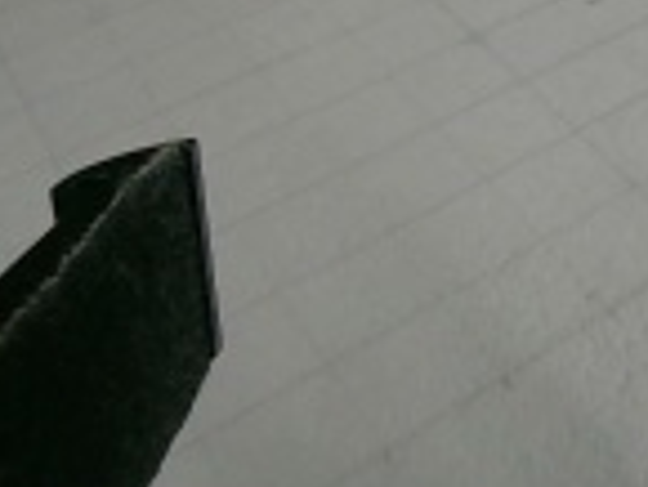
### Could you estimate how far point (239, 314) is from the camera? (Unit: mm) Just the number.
188

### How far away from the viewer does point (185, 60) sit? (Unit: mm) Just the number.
236

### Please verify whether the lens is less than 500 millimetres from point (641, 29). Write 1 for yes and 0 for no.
1

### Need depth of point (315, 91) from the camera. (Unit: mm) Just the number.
224

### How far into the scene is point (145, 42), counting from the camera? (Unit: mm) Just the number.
242

